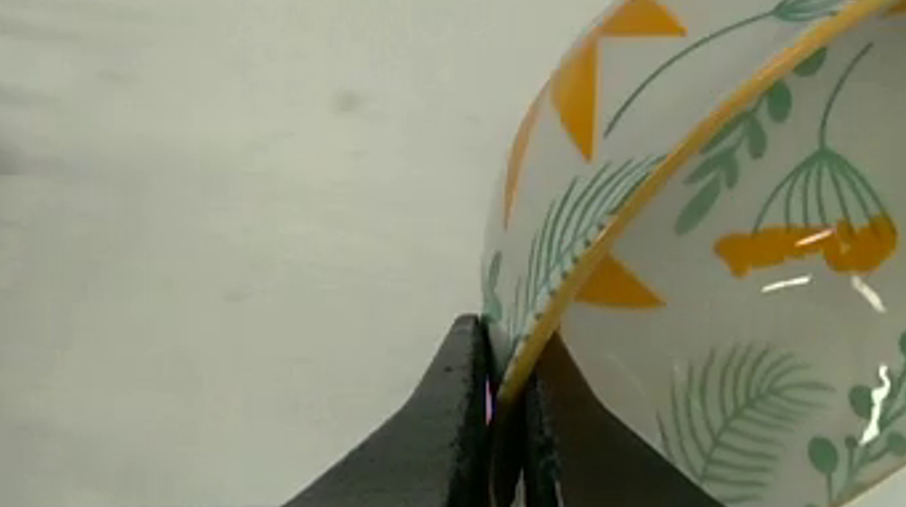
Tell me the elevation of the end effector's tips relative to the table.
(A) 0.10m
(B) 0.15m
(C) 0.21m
C
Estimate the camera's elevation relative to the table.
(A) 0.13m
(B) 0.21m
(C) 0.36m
C
